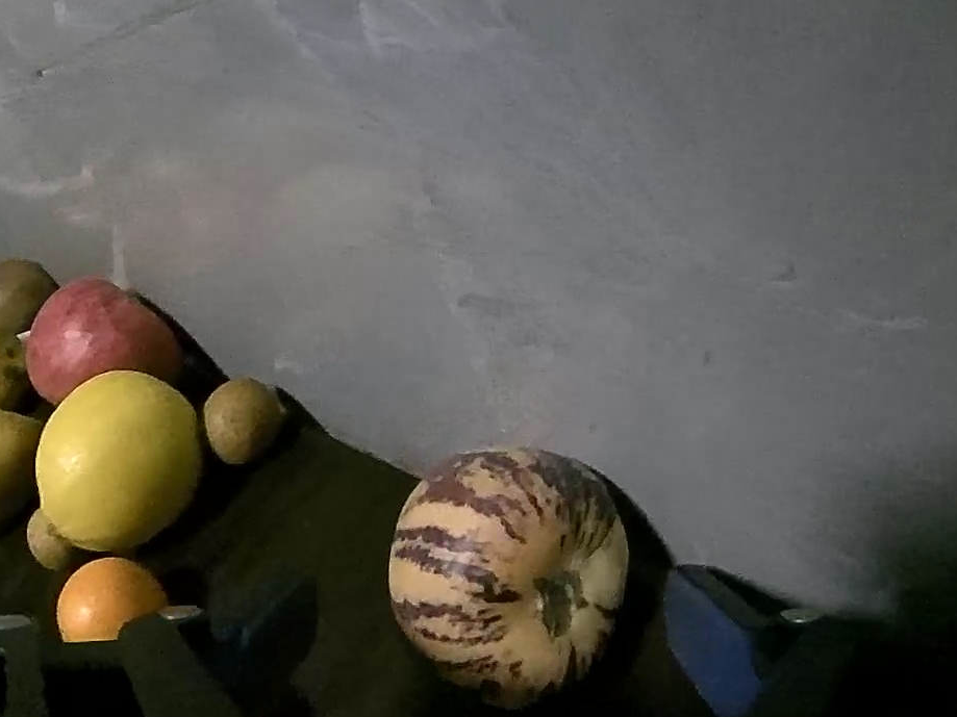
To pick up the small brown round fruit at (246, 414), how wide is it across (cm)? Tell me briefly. Close to 2.8cm.
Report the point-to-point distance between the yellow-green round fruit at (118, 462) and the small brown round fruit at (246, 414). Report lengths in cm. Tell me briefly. Estimated: 4.6cm.
